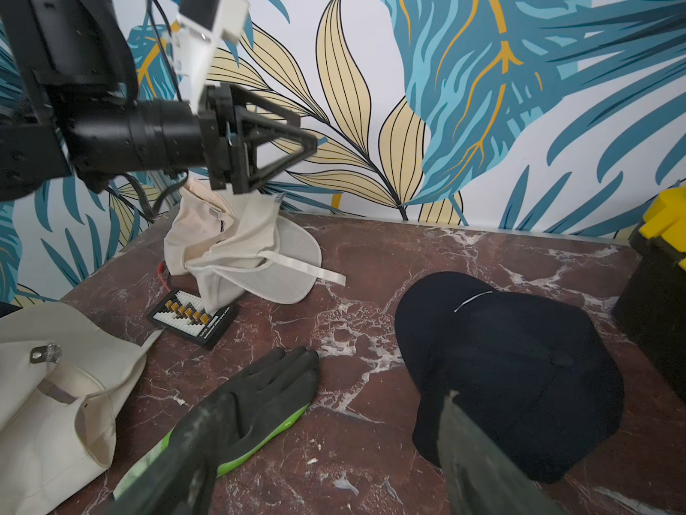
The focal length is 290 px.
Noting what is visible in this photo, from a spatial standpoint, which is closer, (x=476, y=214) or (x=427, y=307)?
(x=427, y=307)

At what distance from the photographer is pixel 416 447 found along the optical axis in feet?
0.96

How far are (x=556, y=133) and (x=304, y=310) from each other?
17.20 inches

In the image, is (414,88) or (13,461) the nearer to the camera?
(13,461)

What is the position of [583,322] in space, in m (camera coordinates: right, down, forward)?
(0.202, 0.051, 0.256)

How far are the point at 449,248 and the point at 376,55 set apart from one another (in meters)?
0.31

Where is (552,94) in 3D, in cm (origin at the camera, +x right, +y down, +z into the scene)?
(28.1, -20.4, 40.2)

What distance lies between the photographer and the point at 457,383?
253mm

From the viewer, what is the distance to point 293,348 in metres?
0.40

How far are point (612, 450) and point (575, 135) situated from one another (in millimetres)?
361

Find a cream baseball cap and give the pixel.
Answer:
(234,250)

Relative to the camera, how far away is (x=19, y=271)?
54.7 centimetres

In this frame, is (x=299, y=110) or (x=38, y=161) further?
(x=299, y=110)

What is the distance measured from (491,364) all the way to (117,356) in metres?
0.48

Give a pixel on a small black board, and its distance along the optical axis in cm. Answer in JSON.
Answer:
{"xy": [194, 316], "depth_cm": 45.0}

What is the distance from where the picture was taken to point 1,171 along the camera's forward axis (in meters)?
0.18

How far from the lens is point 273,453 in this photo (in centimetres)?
31.4

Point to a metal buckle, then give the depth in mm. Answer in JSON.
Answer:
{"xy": [45, 353], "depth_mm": 318}

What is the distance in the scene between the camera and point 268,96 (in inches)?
21.21

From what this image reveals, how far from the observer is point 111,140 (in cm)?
22.5
